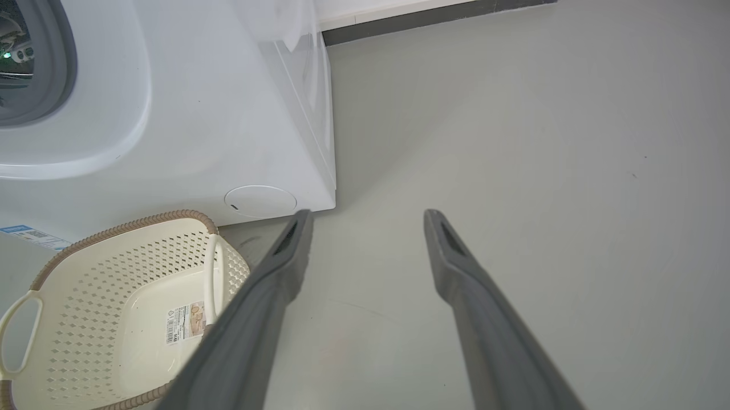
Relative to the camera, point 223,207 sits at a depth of 0.475 m.
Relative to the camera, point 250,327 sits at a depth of 0.066 m.
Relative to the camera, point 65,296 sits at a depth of 0.413 m.
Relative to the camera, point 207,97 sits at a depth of 0.291 m.
